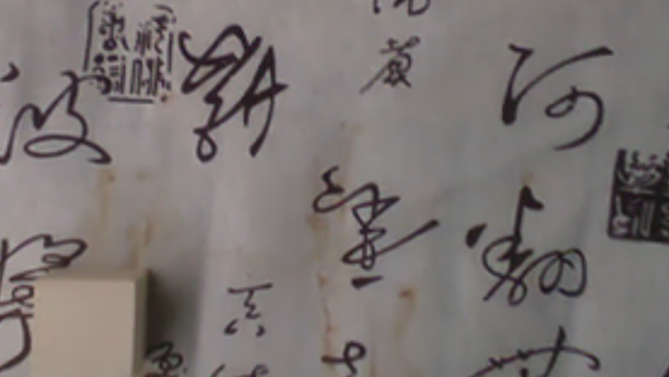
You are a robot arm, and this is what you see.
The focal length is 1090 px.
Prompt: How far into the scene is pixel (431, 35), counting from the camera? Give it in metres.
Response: 0.344

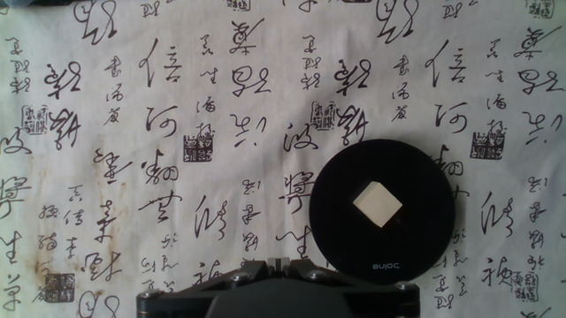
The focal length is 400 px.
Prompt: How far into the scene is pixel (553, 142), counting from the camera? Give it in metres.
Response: 0.420

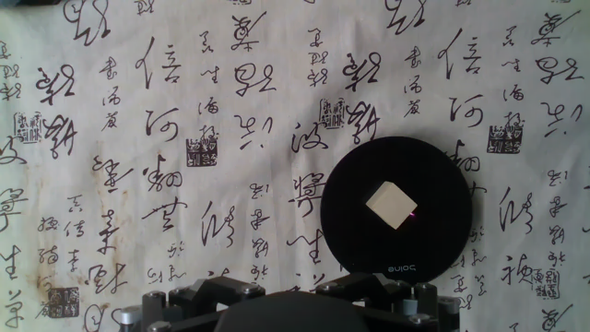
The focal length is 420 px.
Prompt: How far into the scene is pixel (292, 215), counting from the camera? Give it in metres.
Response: 0.423

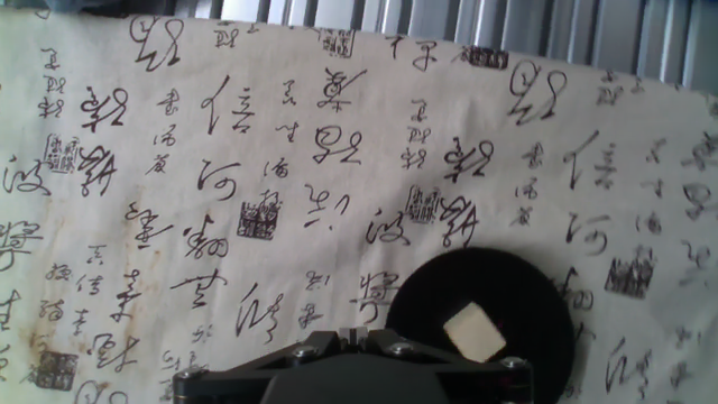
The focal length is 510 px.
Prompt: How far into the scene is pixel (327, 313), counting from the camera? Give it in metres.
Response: 0.417

